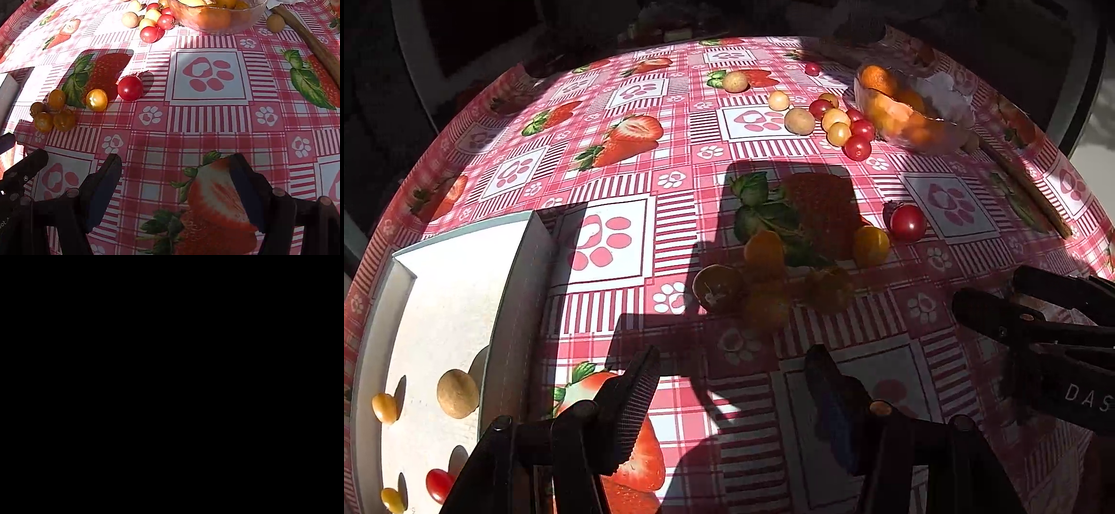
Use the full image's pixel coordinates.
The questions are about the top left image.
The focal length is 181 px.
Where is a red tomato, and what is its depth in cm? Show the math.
Position in the image: (130, 88)
Endpoints: (129, 75), (130, 101)
Size in pixels = √((130 - 129)² + (101 - 75)²) = 26 px
Actual size ≈ 2.3 cm
Depth = focal length · actual size / size in pixels = 181 · 2.3 / 26 = 16.0 cm
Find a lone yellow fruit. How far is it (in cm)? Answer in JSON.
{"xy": [275, 23], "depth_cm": 17.7}
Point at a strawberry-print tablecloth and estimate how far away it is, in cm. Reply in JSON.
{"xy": [238, 121], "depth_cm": 13.7}
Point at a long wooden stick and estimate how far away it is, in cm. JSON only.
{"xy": [323, 59], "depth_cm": 15.1}
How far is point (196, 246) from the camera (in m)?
0.094
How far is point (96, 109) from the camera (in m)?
0.152
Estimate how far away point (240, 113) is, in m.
0.140
